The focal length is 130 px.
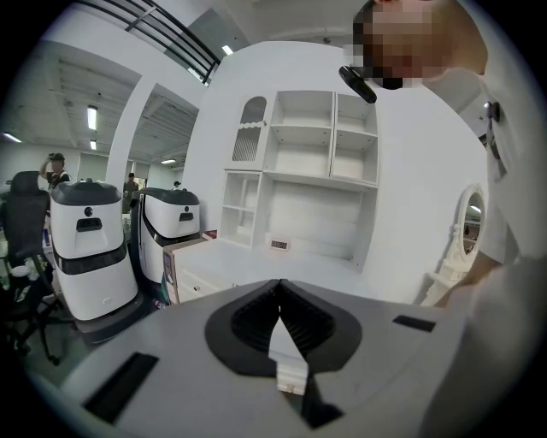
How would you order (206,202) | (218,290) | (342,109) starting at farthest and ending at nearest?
(206,202)
(342,109)
(218,290)

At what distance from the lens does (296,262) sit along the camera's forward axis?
729mm

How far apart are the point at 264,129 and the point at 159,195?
978mm

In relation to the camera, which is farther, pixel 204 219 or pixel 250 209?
pixel 204 219

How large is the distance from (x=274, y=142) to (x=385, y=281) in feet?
4.107

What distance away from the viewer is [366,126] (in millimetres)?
740

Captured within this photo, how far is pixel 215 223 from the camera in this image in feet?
4.308

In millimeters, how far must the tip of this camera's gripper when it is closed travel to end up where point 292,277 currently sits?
496

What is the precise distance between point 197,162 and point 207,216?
28.34 inches

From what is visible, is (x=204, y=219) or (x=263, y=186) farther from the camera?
(x=204, y=219)

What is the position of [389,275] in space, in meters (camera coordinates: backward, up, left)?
(-0.657, -0.390, -0.759)

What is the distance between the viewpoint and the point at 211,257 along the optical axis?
0.601 metres

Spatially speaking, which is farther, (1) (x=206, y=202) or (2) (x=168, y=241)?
(1) (x=206, y=202)

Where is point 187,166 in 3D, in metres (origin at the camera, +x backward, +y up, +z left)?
(-1.487, 0.693, 1.210)

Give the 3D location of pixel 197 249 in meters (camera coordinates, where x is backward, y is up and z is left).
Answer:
(-0.661, -0.185, 0.450)

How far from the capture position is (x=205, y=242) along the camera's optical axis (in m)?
0.784

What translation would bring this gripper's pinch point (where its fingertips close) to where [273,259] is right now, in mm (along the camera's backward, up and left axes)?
(-605, -190, 27)

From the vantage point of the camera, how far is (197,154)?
1401 millimetres

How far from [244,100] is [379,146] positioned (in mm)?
1002

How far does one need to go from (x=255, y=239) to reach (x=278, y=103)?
3.318ft

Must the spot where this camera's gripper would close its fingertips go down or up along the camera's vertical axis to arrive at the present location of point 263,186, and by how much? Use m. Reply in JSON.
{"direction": "up", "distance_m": 0.257}

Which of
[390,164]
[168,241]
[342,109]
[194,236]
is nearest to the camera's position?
[390,164]

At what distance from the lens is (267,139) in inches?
29.23

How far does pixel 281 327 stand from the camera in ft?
1.254

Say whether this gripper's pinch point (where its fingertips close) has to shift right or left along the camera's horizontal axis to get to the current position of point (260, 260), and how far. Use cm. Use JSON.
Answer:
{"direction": "left", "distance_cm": 9.6}

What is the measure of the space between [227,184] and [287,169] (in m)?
0.467

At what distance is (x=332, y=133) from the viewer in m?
0.648
